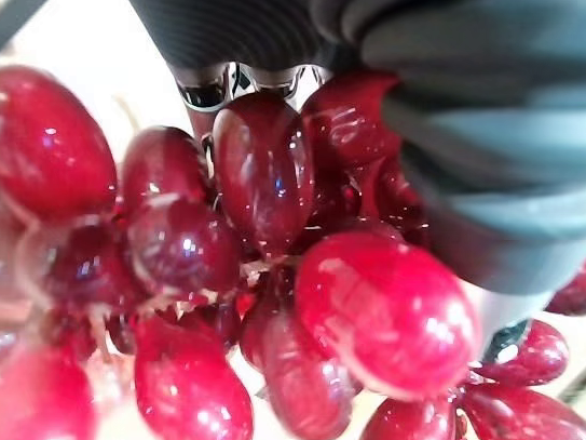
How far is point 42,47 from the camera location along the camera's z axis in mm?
125

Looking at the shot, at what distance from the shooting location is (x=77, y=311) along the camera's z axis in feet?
0.27

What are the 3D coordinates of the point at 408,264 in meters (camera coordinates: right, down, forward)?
(0.021, 0.008, 0.059)

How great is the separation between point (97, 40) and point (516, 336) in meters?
0.16

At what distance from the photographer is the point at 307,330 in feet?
0.24

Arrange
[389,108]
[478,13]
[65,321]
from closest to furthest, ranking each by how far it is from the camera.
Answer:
[478,13], [389,108], [65,321]

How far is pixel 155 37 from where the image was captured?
7.8 cm

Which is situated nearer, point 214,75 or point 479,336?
point 479,336

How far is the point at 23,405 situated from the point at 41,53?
11.5cm

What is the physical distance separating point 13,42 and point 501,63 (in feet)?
0.50

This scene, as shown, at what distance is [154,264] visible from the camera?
0.07 metres

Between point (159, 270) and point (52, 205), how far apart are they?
0.099 feet

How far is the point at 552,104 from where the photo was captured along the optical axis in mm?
42

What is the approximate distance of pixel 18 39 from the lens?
0.403ft

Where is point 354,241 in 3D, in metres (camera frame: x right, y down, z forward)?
(0.013, 0.004, 0.068)

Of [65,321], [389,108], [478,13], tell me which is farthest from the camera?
[65,321]

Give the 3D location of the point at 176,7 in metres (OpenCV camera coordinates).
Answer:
(-0.022, -0.039, 0.067)

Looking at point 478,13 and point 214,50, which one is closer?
point 478,13

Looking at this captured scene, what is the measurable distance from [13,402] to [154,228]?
0.159 feet

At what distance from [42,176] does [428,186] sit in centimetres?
8.1

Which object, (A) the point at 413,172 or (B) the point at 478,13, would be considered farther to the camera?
(A) the point at 413,172

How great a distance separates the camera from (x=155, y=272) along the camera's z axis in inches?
2.99

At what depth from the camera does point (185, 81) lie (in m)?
0.10
